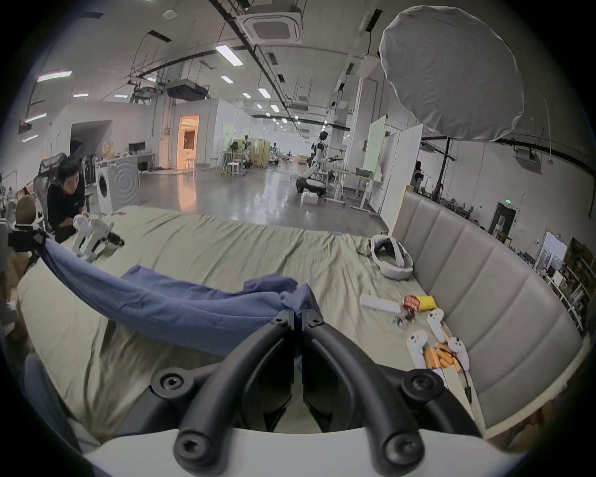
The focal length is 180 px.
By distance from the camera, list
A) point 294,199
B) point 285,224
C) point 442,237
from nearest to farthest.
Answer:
point 442,237, point 285,224, point 294,199

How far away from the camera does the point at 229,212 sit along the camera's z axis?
2.529 meters

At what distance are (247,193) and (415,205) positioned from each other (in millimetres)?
3408

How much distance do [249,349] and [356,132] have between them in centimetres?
607.2

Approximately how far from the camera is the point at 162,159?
523.5 cm

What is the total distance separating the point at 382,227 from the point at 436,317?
269.5cm

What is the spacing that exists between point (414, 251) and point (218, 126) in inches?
292.73

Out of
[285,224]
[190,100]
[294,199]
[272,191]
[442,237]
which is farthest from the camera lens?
[190,100]

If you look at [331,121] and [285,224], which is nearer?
[285,224]

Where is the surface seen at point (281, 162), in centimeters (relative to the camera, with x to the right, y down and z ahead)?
(-61.9, -289.9, 628.6)

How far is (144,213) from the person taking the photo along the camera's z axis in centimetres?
86.8

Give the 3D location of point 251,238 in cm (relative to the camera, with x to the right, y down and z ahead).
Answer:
(-22.0, -0.2, 81.9)

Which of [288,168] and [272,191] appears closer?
[272,191]

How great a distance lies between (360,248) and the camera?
35.17 inches

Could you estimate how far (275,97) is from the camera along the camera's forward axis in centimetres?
562.6

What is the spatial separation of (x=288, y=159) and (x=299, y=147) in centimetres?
69.1

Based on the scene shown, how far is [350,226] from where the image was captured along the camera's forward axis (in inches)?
104.87

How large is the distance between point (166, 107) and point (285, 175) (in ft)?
18.984

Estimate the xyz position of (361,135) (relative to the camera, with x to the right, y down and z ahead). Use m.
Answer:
(1.991, -3.255, 4.741)

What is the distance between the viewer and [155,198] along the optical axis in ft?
8.769

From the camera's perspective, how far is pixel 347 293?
0.577m

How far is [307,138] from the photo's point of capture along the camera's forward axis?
607.2 cm

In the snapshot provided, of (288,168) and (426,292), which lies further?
(288,168)
